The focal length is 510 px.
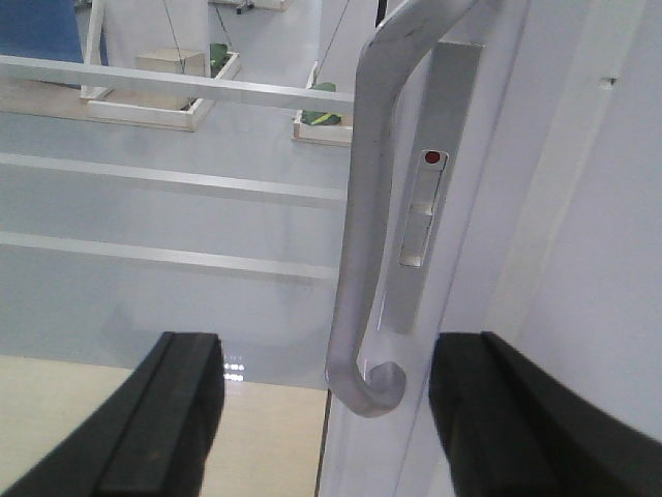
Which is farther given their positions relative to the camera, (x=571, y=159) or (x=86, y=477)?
(x=571, y=159)

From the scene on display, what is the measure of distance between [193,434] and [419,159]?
236 millimetres

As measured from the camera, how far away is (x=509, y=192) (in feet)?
1.001

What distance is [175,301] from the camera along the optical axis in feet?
1.289

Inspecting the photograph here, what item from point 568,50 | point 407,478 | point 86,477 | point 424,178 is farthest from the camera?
point 407,478

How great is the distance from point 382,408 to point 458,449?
29.2 centimetres

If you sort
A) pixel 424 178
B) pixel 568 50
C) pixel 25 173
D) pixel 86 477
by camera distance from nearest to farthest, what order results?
pixel 86 477
pixel 568 50
pixel 424 178
pixel 25 173

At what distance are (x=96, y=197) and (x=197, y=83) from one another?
0.111 meters

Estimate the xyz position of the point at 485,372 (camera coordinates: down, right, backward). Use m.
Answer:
(0.027, 0.030, -0.097)

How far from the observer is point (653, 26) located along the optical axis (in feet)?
0.843

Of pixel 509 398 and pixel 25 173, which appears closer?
pixel 509 398

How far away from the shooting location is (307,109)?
345 millimetres

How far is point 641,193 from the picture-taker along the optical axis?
1.004 feet

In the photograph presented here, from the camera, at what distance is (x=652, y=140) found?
0.947 feet

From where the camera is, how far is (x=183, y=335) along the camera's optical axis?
0.351ft

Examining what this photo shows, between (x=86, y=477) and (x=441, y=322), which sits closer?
(x=86, y=477)

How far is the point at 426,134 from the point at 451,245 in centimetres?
7.9

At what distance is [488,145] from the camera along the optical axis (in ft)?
0.960

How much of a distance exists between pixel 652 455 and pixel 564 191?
26.2cm

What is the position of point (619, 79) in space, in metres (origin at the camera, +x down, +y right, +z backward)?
(-0.080, 0.155, -0.273)

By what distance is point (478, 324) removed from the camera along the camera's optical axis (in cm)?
36.2

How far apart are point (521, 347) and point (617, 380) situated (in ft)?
0.232

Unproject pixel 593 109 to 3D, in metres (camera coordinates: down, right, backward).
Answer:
(-0.066, 0.145, -0.280)
